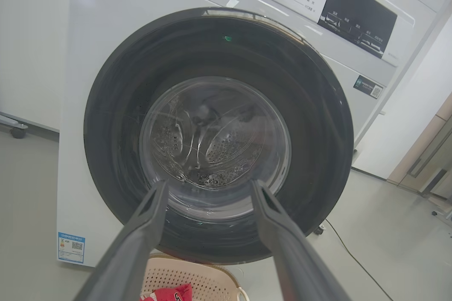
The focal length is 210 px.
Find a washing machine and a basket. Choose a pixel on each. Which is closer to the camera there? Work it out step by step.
Washing machine: pixel (224, 91), depth ≈ 38.5 cm
Basket: pixel (171, 272), depth ≈ 53.2 cm
Depths: 38.5 < 53.2
Closer to the camera: washing machine
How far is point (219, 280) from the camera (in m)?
0.538
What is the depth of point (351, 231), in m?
1.303
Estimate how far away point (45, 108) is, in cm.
96.6
